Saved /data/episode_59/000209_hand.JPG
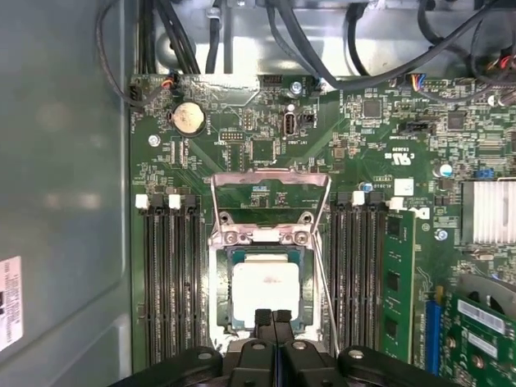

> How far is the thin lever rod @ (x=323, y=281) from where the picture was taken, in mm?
218
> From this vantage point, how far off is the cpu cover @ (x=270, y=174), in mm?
212
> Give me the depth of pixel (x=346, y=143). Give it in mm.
220
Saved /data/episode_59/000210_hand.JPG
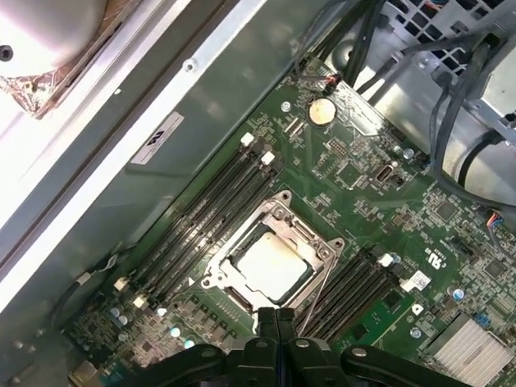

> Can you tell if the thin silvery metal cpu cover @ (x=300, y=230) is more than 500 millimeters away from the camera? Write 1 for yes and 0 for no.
0
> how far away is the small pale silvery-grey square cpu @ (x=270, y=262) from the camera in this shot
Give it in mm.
249
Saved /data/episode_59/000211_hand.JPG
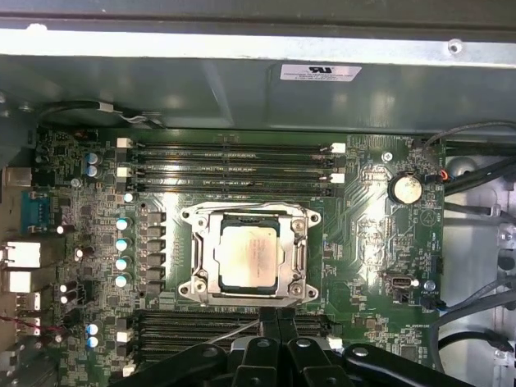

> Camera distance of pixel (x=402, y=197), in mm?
233
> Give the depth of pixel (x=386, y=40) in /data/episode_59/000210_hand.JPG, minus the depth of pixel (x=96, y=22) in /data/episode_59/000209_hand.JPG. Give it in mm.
93
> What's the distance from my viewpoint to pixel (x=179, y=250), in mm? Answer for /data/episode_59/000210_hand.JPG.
259
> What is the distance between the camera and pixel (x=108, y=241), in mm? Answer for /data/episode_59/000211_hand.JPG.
237
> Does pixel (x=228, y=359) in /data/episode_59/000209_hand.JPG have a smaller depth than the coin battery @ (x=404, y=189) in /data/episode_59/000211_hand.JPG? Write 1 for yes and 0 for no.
1
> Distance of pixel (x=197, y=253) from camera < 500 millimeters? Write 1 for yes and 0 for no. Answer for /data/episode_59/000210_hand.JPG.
1
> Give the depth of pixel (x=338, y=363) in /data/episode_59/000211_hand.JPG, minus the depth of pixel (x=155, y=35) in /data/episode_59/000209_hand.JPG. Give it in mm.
-125
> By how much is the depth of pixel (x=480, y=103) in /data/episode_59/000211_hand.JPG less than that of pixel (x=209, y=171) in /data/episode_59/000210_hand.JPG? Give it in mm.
99
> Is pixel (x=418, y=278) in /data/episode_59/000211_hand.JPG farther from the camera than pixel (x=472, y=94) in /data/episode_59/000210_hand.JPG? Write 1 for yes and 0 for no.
1
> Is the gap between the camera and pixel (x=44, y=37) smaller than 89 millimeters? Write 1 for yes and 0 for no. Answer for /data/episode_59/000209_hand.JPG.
0
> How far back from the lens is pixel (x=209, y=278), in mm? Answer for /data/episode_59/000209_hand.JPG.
217
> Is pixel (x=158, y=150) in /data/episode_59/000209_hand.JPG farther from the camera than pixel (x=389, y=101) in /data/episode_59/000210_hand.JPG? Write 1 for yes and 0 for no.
0
